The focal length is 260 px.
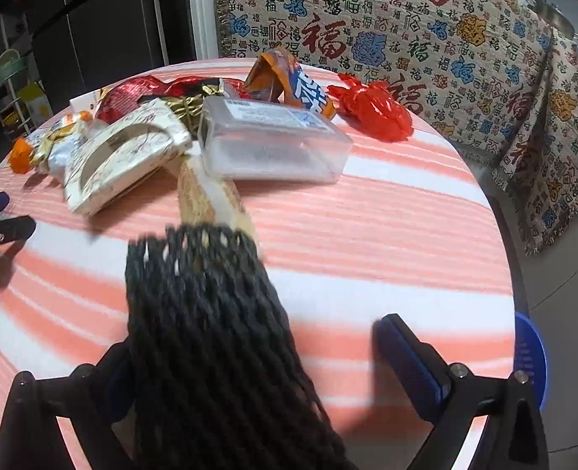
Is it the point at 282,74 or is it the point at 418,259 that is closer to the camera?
the point at 418,259

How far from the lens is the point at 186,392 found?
2.64 inches

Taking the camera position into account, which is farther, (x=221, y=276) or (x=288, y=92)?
(x=288, y=92)

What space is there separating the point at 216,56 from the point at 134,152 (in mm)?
693

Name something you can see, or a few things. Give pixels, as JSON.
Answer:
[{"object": "woven throw", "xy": [422, 33]}]

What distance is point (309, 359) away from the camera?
104 millimetres

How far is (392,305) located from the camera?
0.122 meters

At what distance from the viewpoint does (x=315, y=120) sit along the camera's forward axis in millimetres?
167

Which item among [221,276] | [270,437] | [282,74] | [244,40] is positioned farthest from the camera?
[244,40]

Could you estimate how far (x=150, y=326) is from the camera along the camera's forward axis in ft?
0.250

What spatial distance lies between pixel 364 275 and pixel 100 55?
105.3 centimetres

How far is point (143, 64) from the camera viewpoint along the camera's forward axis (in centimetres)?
59.4

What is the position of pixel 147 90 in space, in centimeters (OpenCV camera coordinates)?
(-13.6, -14.4, 19.4)

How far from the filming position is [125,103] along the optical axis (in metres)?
0.174

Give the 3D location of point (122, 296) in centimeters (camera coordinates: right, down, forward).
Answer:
(-8.9, 3.3, 11.4)

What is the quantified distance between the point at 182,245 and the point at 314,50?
69.0 centimetres

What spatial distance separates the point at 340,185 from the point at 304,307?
0.094m

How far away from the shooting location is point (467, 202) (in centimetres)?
17.8
